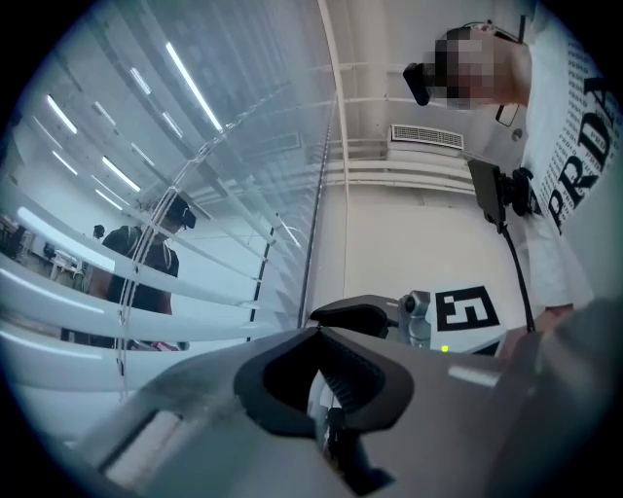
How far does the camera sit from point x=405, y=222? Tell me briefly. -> I'd estimate 1.58 m.
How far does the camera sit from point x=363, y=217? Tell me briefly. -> I'd estimate 1.67 m.
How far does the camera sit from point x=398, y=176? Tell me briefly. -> I'd estimate 1.38 m.
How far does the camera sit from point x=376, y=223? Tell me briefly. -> I'd estimate 1.62 m.
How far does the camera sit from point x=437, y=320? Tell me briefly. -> I'd estimate 0.10 m.
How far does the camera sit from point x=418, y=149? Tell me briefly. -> I'd estimate 1.19 m.
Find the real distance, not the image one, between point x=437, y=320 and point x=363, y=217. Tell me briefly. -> Straight line: 1.70 m.
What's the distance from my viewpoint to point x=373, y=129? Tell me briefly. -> I'd estimate 1.42 m.
